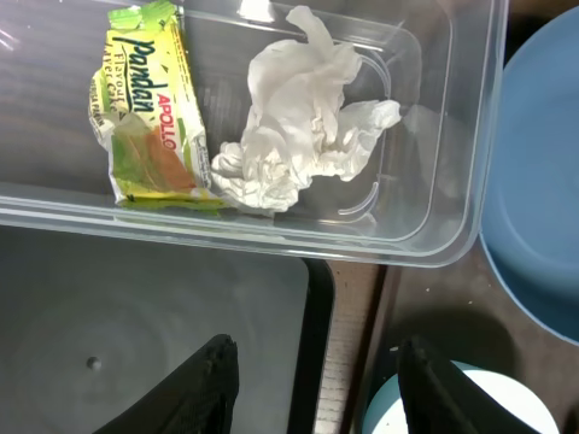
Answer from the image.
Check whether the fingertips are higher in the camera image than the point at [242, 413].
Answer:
yes
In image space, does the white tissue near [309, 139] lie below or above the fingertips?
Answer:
above
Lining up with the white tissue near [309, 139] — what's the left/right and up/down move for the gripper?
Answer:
left 0.1 inches and up 0.8 inches
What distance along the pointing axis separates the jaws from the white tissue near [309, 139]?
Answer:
5.1 inches
